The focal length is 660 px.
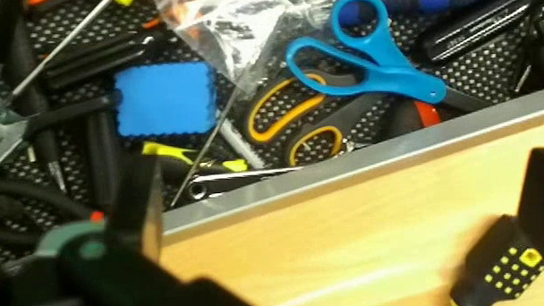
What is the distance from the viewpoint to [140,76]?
0.496m

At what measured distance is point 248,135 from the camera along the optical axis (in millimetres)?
548

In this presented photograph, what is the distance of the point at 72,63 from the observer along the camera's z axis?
489mm

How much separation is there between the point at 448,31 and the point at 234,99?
19.2 centimetres

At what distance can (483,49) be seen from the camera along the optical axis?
0.601 meters

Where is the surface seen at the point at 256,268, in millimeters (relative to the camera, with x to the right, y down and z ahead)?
(-12, 85, 478)

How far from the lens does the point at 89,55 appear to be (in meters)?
0.489

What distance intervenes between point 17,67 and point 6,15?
0.125 ft

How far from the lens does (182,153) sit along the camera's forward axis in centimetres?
53.4

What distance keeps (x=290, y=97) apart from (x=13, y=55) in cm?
22.1

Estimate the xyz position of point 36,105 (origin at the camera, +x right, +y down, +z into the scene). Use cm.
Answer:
(-17.8, -3.6, 48.8)

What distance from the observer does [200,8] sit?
0.502 meters

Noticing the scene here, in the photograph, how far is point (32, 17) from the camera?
1.603ft

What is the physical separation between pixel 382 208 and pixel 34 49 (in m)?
0.286

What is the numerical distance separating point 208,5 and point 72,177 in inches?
6.80

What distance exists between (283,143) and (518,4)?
24.2 centimetres

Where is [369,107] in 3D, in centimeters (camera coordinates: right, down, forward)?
(8.2, -3.8, 56.1)

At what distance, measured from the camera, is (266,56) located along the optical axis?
0.531 m
